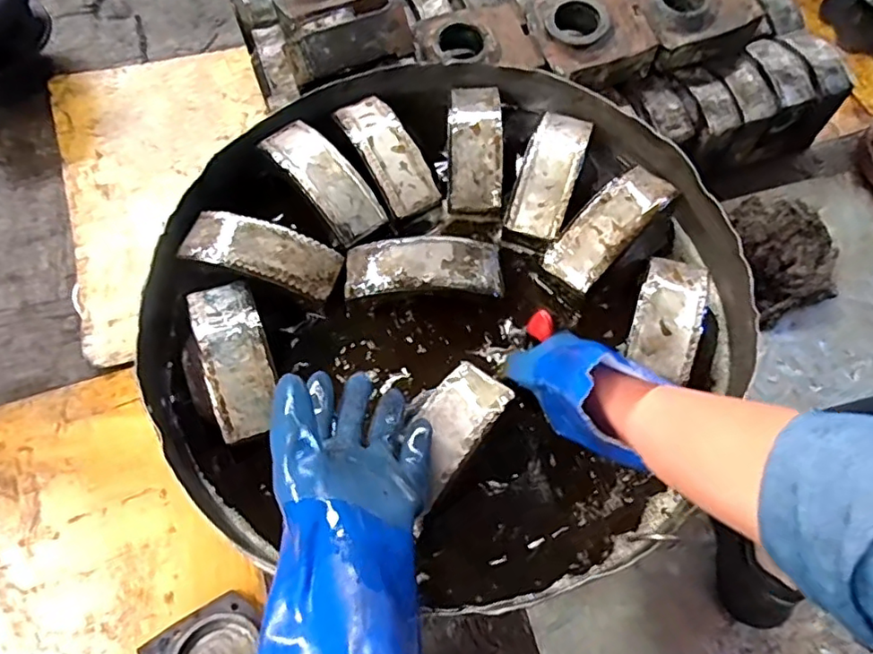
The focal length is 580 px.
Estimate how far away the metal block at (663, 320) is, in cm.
54.1
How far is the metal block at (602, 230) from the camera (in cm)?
58.9
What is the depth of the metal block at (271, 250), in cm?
58.6
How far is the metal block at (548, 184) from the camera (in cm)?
62.3
